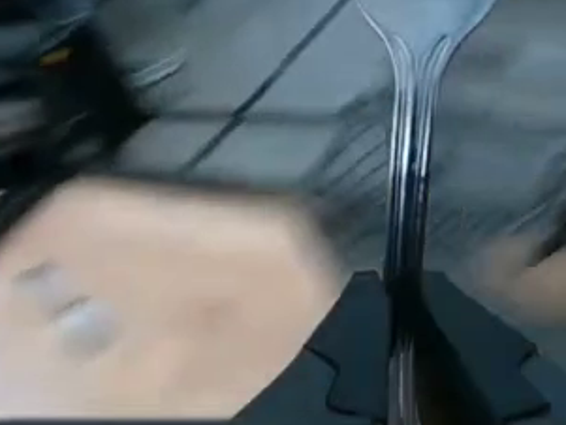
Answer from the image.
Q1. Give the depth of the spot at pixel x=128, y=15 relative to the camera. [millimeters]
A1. Roughly 4142 mm

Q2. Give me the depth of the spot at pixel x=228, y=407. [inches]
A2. Roughly 17.9 in

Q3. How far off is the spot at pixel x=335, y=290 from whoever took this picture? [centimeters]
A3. Roughly 49.3 cm

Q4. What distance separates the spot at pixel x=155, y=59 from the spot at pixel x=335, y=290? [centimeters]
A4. Roughly 317.6 cm

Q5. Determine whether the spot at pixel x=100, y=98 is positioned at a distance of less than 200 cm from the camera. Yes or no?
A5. No

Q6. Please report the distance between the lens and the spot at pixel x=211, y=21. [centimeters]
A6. Roughly 352.4 cm

